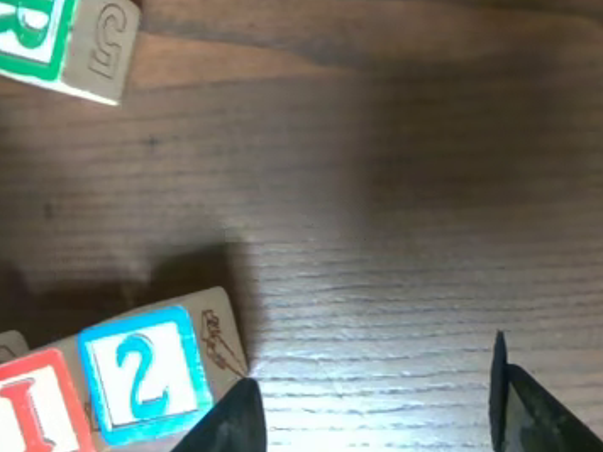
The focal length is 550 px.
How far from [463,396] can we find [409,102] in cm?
8.6

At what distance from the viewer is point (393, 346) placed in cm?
15.8

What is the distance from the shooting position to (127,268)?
0.172 meters

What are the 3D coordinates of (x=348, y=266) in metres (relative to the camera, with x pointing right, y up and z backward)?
(0.014, -0.012, -0.159)

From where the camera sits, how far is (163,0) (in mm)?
167

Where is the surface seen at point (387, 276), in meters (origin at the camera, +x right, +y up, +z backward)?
(0.025, -0.015, -0.157)

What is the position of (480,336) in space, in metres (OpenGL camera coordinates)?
(0.051, -0.032, -0.153)

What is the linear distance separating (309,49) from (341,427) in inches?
4.35

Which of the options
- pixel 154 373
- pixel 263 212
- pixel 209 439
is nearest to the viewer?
pixel 209 439

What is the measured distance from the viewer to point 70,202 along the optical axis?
0.174 metres

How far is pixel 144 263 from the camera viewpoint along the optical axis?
0.170m

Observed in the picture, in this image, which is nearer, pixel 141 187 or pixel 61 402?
pixel 61 402

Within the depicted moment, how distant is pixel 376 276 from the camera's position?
0.158 metres

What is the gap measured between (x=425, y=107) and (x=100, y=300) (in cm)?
11.2

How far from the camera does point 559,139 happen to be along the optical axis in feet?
0.482

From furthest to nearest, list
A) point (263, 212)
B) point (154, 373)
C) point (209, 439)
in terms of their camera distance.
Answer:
point (263, 212) > point (154, 373) > point (209, 439)

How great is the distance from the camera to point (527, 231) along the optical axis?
0.490 feet

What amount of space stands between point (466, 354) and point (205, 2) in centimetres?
12.8

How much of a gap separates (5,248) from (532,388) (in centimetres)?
16.0

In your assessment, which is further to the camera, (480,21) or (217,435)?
(480,21)

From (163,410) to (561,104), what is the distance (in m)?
0.133

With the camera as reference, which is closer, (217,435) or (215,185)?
(217,435)

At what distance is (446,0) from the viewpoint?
152 millimetres
